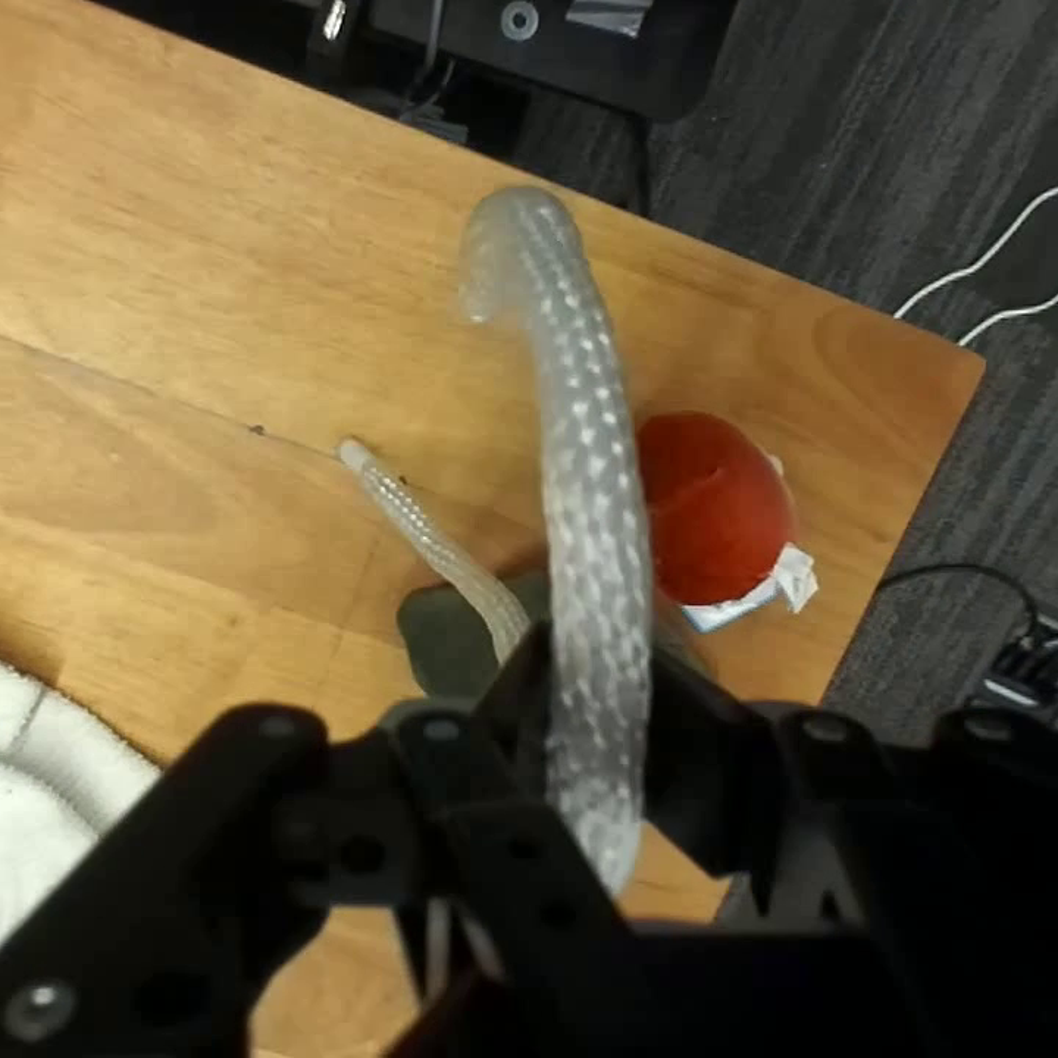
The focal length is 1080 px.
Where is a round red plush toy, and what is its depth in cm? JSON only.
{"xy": [719, 501], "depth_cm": 42.2}
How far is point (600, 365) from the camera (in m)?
0.159
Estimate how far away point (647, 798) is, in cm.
15.5
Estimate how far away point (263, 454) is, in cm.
48.8
